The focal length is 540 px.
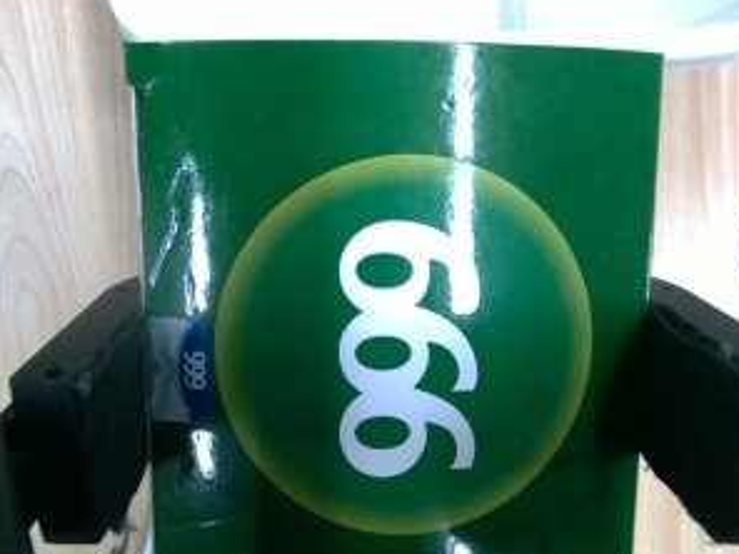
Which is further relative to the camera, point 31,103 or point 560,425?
point 31,103

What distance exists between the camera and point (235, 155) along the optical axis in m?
0.074

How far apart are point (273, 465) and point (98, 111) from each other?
21.0 centimetres

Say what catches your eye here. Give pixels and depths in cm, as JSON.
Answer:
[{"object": "yellow circle", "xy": [403, 310], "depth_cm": 7.8}]

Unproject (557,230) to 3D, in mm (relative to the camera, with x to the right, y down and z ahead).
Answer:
(27, -7, 80)

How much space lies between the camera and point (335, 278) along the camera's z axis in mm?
77

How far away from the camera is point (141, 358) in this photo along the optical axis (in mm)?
78

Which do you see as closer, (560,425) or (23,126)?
(560,425)

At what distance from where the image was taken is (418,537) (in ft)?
0.273

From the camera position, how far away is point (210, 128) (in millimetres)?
73

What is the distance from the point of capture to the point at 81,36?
22.7 cm

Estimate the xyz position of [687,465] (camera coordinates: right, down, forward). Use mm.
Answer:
(45, 27, 79)

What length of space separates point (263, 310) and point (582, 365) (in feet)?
0.159

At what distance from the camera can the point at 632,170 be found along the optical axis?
0.263 feet

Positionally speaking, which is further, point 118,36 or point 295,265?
point 118,36

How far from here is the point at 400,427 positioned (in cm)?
8.1

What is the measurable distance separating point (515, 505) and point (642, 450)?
0.074ft

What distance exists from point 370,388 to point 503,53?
5.0 centimetres
